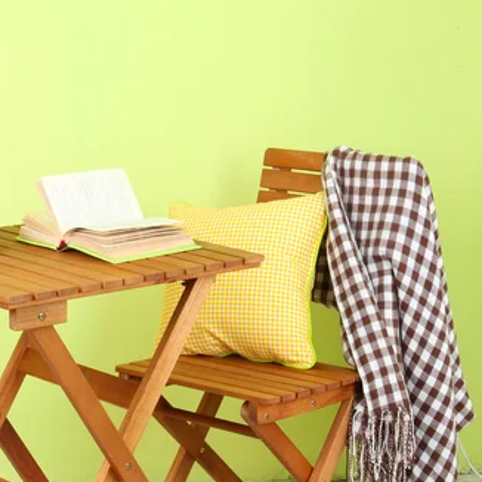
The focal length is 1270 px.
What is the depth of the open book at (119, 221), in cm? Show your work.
Edge pixels: (41, 211), (195, 247)
Physical size ≈ 35.3 cm
Apparent size = √((195 - 41)² + (247 - 211)²) = 158 px
Depth = focal length · physical size / apparent size = 1270 · 35.3 / 158 = 283.7 cm
